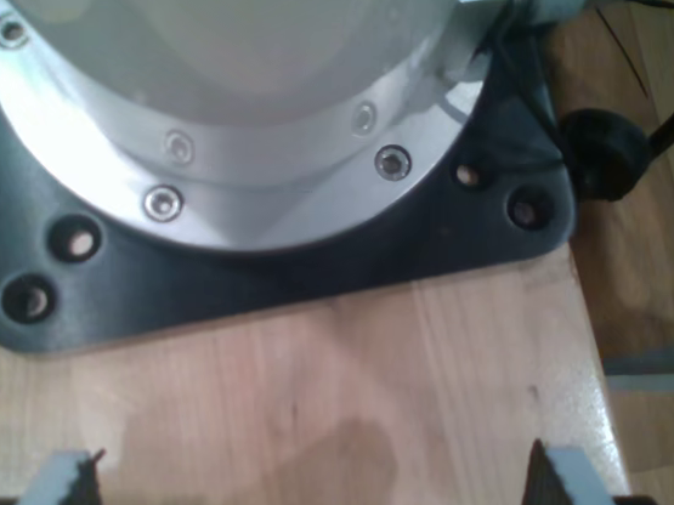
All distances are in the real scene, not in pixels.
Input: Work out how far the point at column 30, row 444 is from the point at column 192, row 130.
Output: The point at column 30, row 444 and the point at column 192, row 130 are 0.08 meters apart.
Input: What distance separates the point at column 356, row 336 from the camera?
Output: The point at column 356, row 336 appears at a camera distance of 0.18 meters.
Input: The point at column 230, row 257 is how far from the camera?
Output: The point at column 230, row 257 sits 0.18 meters from the camera.
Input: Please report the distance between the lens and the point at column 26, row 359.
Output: In this image, the depth of the point at column 26, row 359 is roughly 0.18 meters.
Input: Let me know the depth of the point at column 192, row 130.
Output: The point at column 192, row 130 appears at a camera distance of 0.16 meters.
